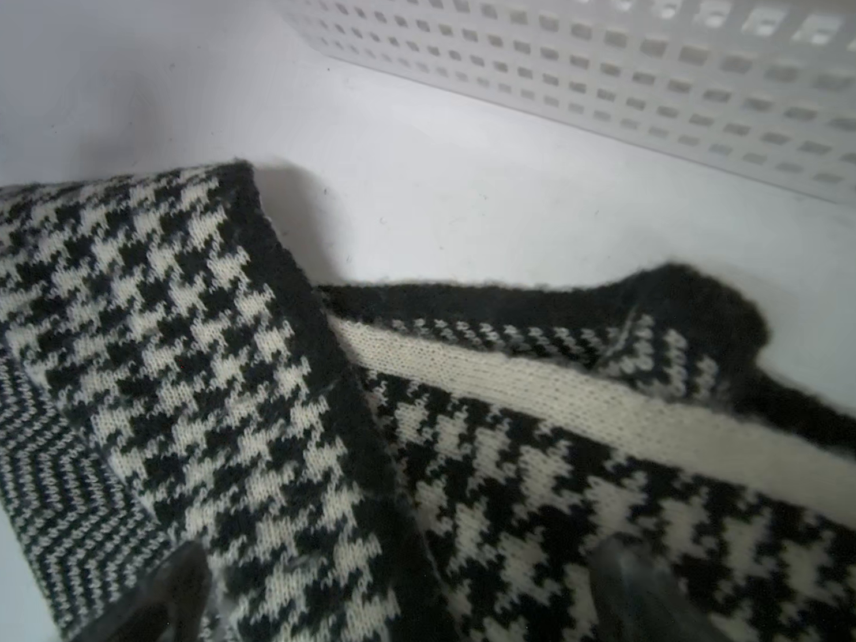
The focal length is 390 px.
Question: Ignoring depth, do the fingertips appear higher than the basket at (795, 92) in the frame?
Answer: No

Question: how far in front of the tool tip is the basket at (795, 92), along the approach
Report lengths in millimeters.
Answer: Around 61 millimeters

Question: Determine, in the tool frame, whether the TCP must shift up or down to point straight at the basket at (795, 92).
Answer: Up

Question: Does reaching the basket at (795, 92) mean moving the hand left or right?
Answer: Right

